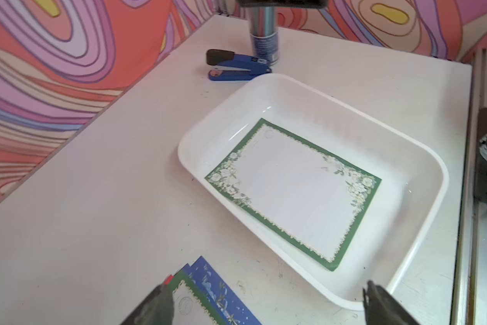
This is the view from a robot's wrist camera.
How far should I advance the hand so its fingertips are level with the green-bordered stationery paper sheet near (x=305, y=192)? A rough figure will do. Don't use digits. Twenty-nine centimetres
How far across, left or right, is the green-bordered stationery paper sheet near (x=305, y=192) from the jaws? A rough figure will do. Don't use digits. Right by six centimetres
